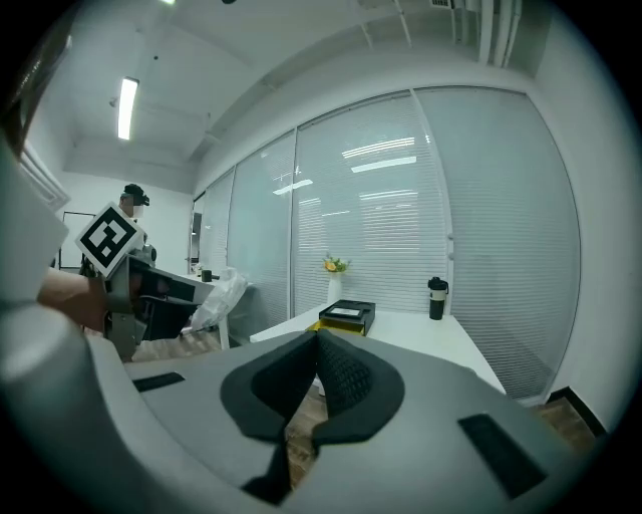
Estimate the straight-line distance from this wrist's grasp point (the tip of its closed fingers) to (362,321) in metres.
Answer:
0.507

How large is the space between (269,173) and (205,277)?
124.0cm

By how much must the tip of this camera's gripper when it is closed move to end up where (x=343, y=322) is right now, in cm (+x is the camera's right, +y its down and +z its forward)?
(9.5, 22.1, 46.2)

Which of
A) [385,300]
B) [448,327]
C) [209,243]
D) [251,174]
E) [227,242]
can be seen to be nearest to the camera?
[448,327]

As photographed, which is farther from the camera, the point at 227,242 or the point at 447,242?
the point at 227,242

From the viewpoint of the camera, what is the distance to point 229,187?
185.0 centimetres

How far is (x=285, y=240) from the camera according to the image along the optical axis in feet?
4.081

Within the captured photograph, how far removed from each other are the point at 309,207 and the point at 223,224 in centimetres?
144.2

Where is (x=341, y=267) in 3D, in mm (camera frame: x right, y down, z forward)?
(117, 79, 871)

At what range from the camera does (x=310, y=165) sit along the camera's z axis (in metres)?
1.159

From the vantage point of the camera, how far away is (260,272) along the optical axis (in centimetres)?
139.4

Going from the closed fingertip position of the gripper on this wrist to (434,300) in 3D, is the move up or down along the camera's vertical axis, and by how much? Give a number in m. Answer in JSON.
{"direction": "down", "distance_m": 0.175}

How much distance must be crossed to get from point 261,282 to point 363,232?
1040 millimetres

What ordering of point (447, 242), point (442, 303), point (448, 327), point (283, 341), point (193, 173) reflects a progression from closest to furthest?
point (283, 341) < point (448, 327) < point (442, 303) < point (447, 242) < point (193, 173)

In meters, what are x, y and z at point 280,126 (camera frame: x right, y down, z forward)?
(-0.468, -1.447, 1.398)

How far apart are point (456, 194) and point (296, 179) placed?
1174 millimetres

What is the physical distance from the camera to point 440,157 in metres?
0.680

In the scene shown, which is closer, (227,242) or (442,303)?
(442,303)

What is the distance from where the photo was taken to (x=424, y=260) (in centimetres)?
74.1

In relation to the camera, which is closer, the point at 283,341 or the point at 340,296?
the point at 283,341

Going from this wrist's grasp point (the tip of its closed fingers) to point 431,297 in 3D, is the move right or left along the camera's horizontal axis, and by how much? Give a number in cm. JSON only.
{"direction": "right", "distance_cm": 55.4}

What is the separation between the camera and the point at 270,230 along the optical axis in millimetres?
1345

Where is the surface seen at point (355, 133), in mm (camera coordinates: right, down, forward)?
(262, -930, 970)

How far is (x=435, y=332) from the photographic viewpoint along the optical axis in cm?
48.9

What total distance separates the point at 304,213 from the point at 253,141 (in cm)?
149.4

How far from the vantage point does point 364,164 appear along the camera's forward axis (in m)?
0.933

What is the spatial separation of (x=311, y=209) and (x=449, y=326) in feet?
3.648
